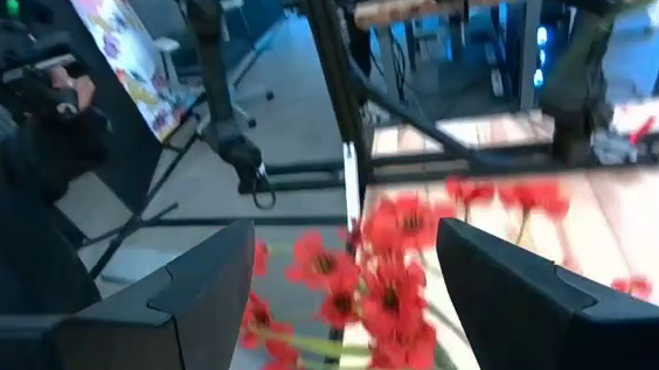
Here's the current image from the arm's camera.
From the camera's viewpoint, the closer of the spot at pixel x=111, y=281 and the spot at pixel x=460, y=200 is the spot at pixel x=460, y=200.
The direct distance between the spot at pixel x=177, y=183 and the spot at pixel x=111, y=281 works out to 725 mm.
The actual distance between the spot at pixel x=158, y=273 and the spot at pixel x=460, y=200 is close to 639 mm.
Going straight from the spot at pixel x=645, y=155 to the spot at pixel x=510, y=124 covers 222 mm.
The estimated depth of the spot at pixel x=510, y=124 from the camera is 762 mm.
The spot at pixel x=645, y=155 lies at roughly 608 mm from the camera.
